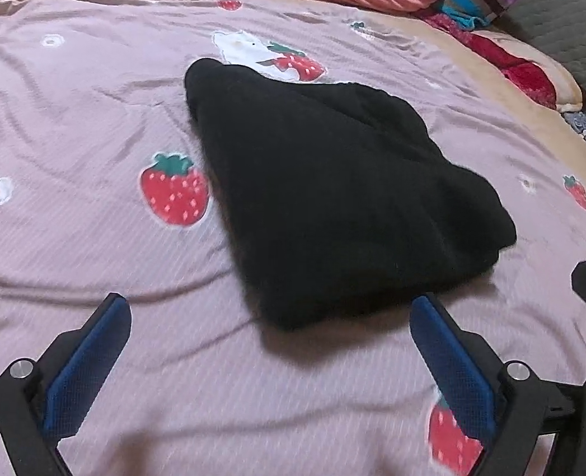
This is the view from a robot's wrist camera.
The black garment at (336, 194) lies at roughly 7.0 in from the camera.
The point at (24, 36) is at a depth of 11.7 in.
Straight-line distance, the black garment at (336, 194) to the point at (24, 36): 18.3 in.
